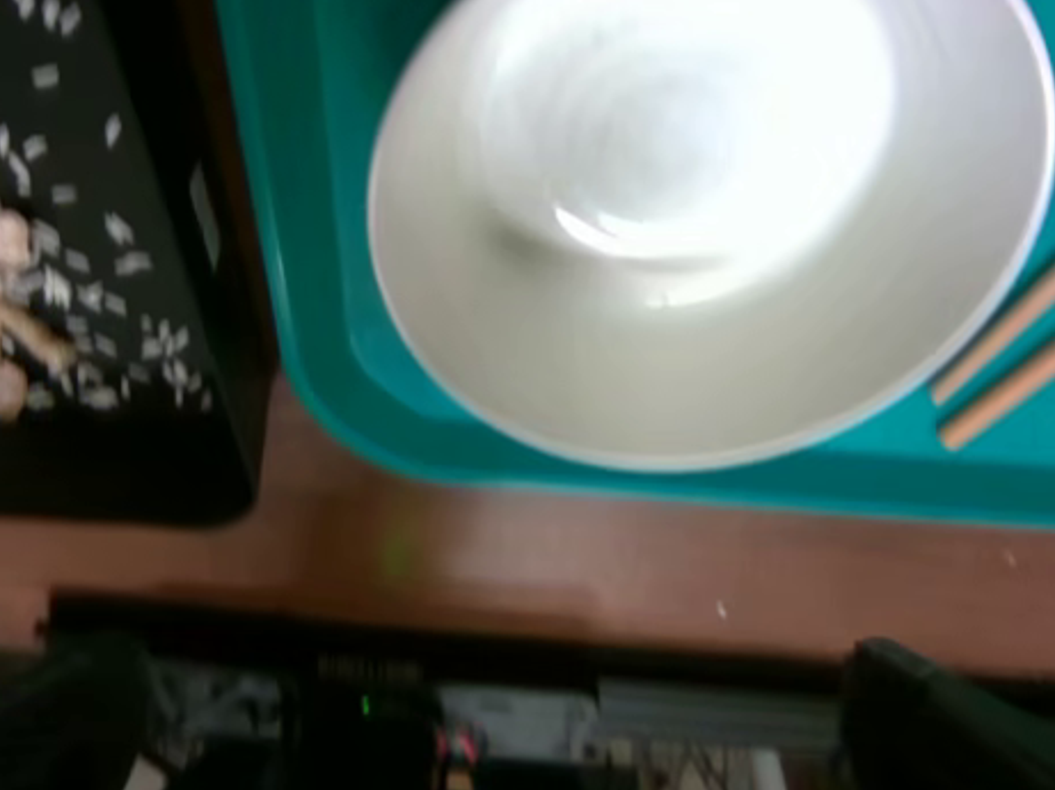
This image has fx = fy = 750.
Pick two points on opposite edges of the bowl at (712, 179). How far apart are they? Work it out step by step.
Physical span ≈ 11.7 cm
Edges: (369, 230), (1037, 230)
Apparent span = 1037 - 369 = 668 px
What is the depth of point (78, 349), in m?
0.227
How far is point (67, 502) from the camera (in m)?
0.228
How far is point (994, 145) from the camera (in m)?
0.128
